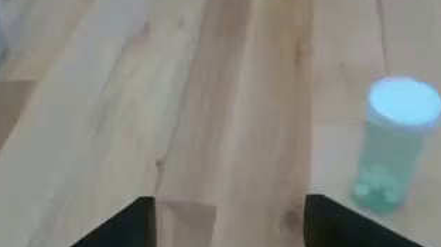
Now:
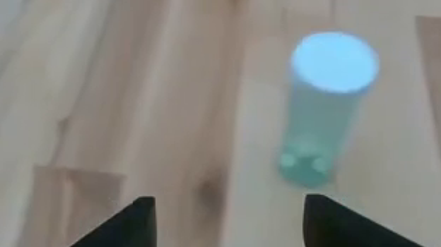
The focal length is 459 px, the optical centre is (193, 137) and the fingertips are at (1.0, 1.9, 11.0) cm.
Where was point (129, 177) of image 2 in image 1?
[220, 207]
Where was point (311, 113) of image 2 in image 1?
[383, 147]
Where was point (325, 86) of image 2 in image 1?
[399, 119]
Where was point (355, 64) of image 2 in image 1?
[424, 100]
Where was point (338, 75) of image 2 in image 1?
[410, 109]
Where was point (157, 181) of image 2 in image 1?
[246, 210]
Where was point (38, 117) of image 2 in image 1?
[138, 158]
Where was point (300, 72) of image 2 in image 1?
[375, 108]
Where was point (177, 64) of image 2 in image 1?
[253, 112]
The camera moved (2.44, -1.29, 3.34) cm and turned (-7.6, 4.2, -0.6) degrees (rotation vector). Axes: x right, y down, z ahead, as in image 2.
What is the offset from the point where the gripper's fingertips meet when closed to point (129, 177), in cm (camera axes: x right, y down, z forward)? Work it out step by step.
Match in image 1: (220, 207)
Lens distortion: small
Without the rotation = (220, 207) rotated by (7.6, -4.2, 0.6) degrees = (186, 146)
Parallax in x = 186 - 129 = 57 px
Pixels from centre = 186 - 193 = -7 px
Depth = (focal length * move right - pixels from centre * move ahead) / parallax = (459 * 2.44 - (-7) * 3.34) / 57 = (1119.96 - (-23.38)) / 57 = 1143.34 / 57 = 20.1 cm
Right of the camera = (x - centre x) * depth / focal length = (129 - 193) * 20.1 / 459 = -2.8 cm
Down from the camera = (y - centre y) * depth / focal length = (177 - 137) * 20.1 / 459 = 1.8 cm
From the fingertips = (right, down, depth) - fingertips = (-2.8, 1.8, 20.1) - (1.0, 1.9, 11.0) = (-3.8, -0.1, 9.1) cm
Between the fingers? no
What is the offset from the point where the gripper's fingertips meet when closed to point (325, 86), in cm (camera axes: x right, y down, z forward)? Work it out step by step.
Match in image 1: (399, 119)
Lens distortion: small
Without the rotation = (399, 119) rotated by (7.6, -4.2, 0.6) degrees = (363, 61)
Parallax in x = 363 - 325 = 38 px
Pixels from centre = 363 - 193 = 170 px
Depth = (focal length * move right - pixels from centre * move ahead) / parallax = (459 * 2.44 - 170 * 3.34) / 38 = (1119.96 - 567.8) / 38 = 552.16 / 38 = 14.5 cm
Right of the camera = (x - centre x) * depth / focal length = (325 - 193) * 14.5 / 459 = 4.2 cm
Down from the camera = (y - centre y) * depth / focal length = (86 - 137) * 14.5 / 459 = -1.6 cm
From the fingertips = (right, down, depth) - fingertips = (4.2, -1.6, 14.5) - (1.0, 1.9, 11.0) = (3.2, -3.5, 3.5) cm
Between the fingers? no
